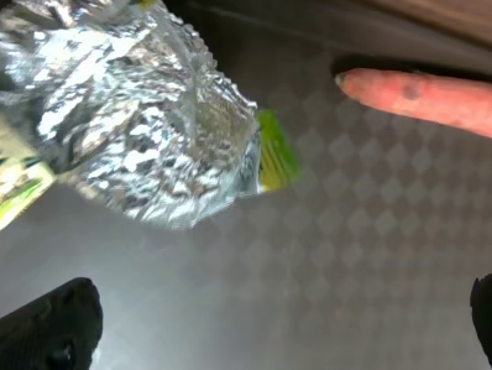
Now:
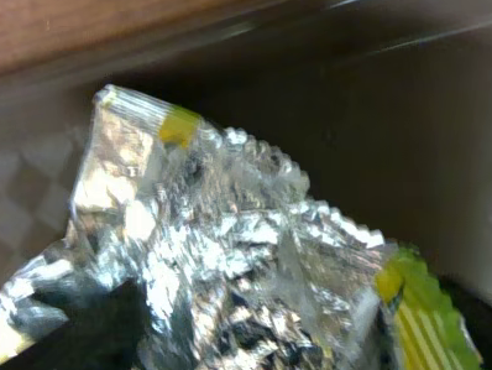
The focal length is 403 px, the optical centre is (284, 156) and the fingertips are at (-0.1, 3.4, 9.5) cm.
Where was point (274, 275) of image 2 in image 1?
[179, 109]
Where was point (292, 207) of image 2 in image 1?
[208, 72]
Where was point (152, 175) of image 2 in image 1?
[112, 12]
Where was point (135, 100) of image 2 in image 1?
out of view
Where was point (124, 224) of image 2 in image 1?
[75, 35]
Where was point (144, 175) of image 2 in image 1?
[105, 9]
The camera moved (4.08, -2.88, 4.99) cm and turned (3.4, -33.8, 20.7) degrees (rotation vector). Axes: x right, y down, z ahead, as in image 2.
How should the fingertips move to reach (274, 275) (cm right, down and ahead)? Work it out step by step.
In image 1: (179, 109)
Lens distortion: small
Corrected for the turn = (179, 109) rotated by (-3.4, 33.8, -20.7) degrees = (413, 129)
Shift in y = 129 - 275 = -146 px
Pixels from centre = 129 - 156 = -27 px
Depth = (focal length * move down - pixels from centre * move ahead) / shift = (403 * (-2.88) - (-27) * 4.99) / (-146) = (-1160.64 - (-134.73)) / (-146) = -1025.91 / (-146) = 7.0 cm
Right of the camera = (x - centre x) * depth / focal length = (274 - 284) * 7.0 / 403 = -0.2 cm
Down from the camera = (y - centre y) * depth / focal length = (275 - 156) * 7.0 / 403 = 2.1 cm
From the fingertips = (right, down, depth) - fingertips = (-0.2, 2.1, 7.0) - (-0.1, 3.4, 9.5) = (-0.1, -1.3, -2.5) cm
Between the fingers? no
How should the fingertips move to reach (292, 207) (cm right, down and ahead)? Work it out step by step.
In image 1: (208, 72)
Lens distortion: small
Corrected for the turn = (208, 72) rotated by (-3.4, 33.8, -20.7) degrees = (427, 82)
Shift in x = 427 - 292 = 135 px
Pixels from centre = 427 - 284 = 143 px
Depth = (focal length * move right - pixels from centre * move ahead) / shift = (403 * 4.08 - 143 * 4.99) / 135 = (1644.24 - 713.57) / 135 = 930.67 / 135 = 6.9 cm
Right of the camera = (x - centre x) * depth / focal length = (292 - 284) * 6.9 / 403 = 0.1 cm
Down from the camera = (y - centre y) * depth / focal length = (207 - 156) * 6.9 / 403 = 0.9 cm
From the fingertips = (right, down, depth) - fingertips = (0.1, 0.9, 6.9) - (-0.1, 3.4, 9.5) = (0.2, -2.5, -2.6) cm
Between the fingers? no
